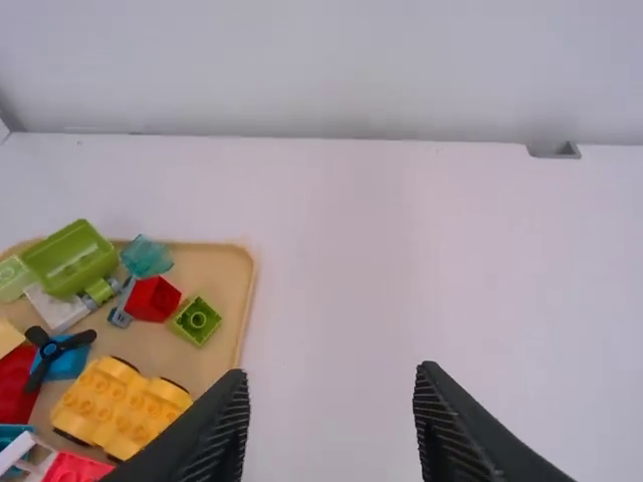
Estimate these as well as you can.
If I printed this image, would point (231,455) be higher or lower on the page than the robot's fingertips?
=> lower
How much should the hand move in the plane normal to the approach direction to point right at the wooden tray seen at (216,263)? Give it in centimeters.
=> left by 11.5 centimeters, down by 11.8 centimeters
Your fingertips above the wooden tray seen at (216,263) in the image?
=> no
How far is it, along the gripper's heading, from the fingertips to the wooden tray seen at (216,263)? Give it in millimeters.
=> about 276 millimeters
